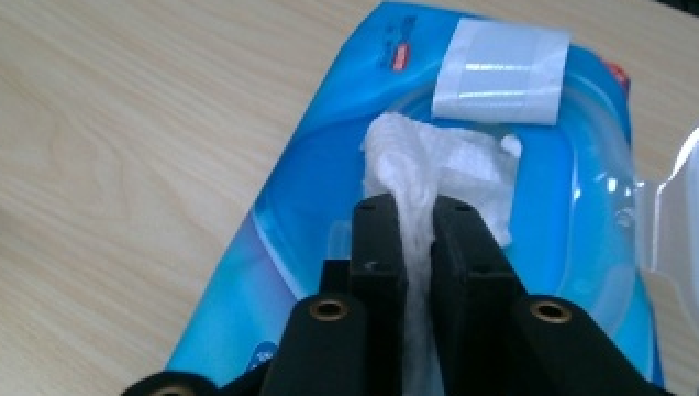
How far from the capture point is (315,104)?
0.17 meters

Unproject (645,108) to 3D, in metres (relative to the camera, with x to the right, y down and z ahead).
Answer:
(0.175, -0.053, 0.276)

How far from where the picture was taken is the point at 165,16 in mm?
284

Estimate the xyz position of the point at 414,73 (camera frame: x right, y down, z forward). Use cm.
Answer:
(2.2, -4.2, 16.2)

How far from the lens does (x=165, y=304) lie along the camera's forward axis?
0.583ft

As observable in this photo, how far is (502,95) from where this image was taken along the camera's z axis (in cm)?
14.9

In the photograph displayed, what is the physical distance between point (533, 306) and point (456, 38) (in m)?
0.12

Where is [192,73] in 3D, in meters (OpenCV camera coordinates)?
(-0.083, -0.066, 0.256)

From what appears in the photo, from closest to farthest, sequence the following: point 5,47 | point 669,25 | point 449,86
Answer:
1. point 449,86
2. point 5,47
3. point 669,25

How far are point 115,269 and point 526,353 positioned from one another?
0.17 meters

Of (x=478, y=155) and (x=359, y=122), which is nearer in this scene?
(x=478, y=155)

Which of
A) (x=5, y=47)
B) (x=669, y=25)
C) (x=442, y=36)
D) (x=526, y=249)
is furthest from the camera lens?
(x=669, y=25)

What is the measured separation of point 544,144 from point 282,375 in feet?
0.39

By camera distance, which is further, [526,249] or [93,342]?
[93,342]

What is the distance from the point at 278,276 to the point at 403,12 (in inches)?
4.73

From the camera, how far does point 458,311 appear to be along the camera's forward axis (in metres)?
0.07

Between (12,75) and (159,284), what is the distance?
0.15 m

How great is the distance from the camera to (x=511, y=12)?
1.072 feet

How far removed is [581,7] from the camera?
0.34m

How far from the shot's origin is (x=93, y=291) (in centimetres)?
17.8

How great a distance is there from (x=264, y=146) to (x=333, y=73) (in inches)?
2.58

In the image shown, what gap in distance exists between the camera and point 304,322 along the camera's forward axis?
65 millimetres

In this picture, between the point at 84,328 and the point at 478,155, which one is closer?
the point at 478,155
